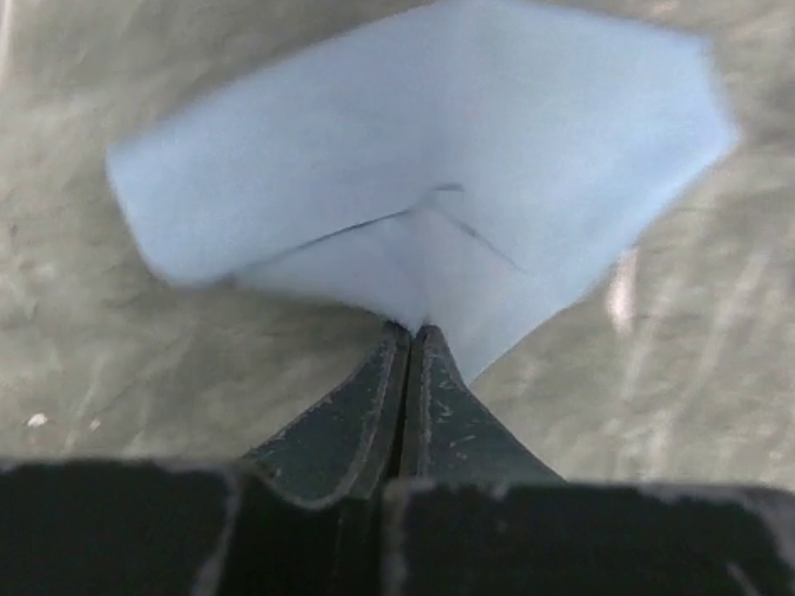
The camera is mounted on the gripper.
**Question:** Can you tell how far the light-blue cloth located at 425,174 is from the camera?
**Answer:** Seen from the camera, the light-blue cloth located at 425,174 lies at a depth of 16.6 centimeters.

